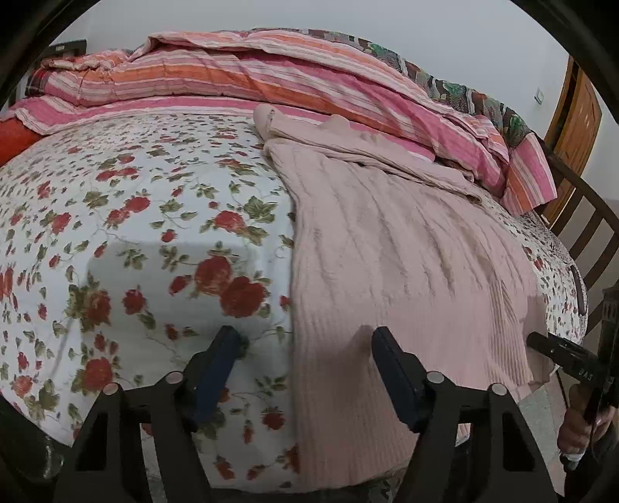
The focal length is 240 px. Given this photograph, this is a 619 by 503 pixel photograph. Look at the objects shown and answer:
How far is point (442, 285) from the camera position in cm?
13.7

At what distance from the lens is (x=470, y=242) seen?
0.588ft

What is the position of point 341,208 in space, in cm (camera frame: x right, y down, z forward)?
(2.6, -4.2, 17.0)

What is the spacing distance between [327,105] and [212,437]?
0.551 metres

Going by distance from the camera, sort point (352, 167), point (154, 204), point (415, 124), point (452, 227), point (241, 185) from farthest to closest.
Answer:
point (415, 124)
point (352, 167)
point (452, 227)
point (241, 185)
point (154, 204)

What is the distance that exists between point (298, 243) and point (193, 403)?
103 millimetres

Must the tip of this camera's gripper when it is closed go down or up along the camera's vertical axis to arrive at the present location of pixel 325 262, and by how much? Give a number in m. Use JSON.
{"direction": "up", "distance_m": 0.036}

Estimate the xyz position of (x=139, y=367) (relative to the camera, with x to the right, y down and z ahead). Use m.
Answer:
(-0.079, 0.049, 0.083)

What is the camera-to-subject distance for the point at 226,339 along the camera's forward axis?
0.095m

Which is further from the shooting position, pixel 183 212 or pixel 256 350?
pixel 183 212

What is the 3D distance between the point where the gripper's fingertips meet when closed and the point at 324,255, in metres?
0.042

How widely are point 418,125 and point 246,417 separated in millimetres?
608

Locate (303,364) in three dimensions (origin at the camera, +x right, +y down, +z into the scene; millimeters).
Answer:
(-1, 47, 104)

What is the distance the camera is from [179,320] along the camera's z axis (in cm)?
9.9

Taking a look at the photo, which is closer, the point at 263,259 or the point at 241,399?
the point at 241,399

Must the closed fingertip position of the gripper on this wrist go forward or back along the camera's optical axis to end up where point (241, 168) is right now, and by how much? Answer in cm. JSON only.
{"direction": "forward", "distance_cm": 4.9}

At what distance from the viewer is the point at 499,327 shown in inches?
5.14

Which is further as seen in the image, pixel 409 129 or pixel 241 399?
pixel 409 129

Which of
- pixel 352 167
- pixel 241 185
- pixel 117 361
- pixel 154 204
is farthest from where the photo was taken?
pixel 352 167

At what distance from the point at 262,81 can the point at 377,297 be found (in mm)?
478

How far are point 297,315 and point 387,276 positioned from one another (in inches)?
2.35

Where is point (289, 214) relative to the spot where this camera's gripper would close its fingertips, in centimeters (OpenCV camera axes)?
(-1.1, -6.8, 2.4)

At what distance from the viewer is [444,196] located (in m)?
0.252

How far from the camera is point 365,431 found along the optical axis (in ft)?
0.293

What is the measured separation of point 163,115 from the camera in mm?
285

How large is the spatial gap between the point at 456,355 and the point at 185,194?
20.5 cm

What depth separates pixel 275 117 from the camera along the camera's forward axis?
24.8 cm
